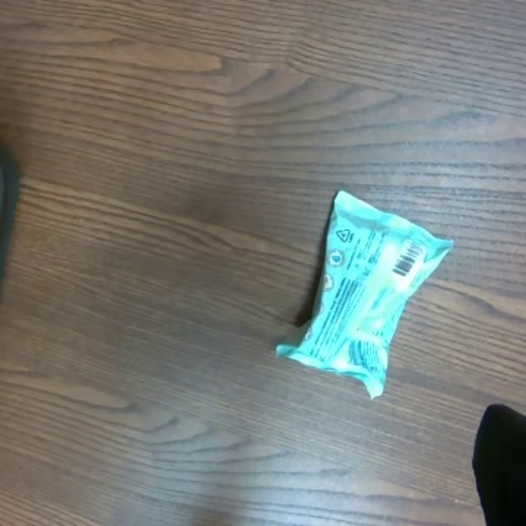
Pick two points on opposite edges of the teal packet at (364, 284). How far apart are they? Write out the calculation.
Physical span ~ 12.1 cm
Opposite edges: (325, 370), (395, 216)
Span in the image = sqrt((395 - 325)**2 + (370 - 216)**2) = 169 px
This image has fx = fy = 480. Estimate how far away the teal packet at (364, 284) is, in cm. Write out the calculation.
Distance = focal length * physical span / span in the image = 480 * 12.1 / 169 = 34.4 cm
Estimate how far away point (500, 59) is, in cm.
32.1
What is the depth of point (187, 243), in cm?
37.7
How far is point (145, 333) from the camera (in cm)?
39.3
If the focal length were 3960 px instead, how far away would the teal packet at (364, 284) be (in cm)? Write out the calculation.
Distance = focal length * physical span / span in the image = 3960 * 12.1 / 169 = 283.5 cm
